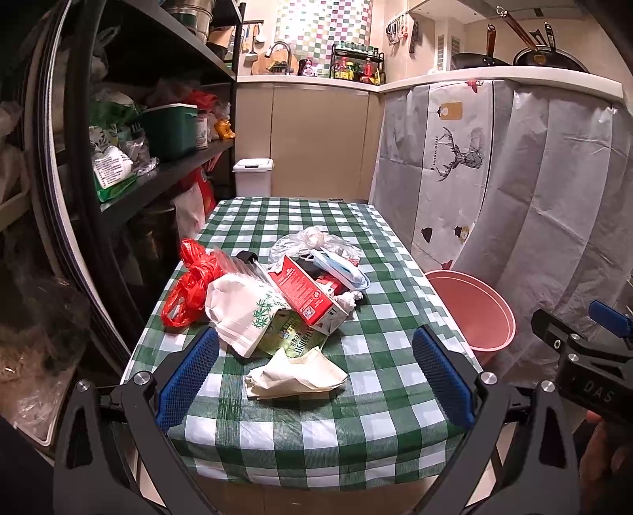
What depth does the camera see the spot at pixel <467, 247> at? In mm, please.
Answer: approximately 565 mm
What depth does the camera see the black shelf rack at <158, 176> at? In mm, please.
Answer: approximately 402 mm
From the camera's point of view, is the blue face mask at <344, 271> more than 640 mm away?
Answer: no
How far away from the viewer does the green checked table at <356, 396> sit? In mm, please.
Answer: approximately 233 mm
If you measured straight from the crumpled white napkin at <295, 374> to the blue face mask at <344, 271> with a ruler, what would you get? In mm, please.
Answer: approximately 185 mm
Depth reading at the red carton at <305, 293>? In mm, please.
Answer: approximately 295 mm
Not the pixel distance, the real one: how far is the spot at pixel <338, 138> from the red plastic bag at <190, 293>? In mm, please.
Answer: approximately 1283 mm
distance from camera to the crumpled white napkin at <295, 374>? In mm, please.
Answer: approximately 204 mm
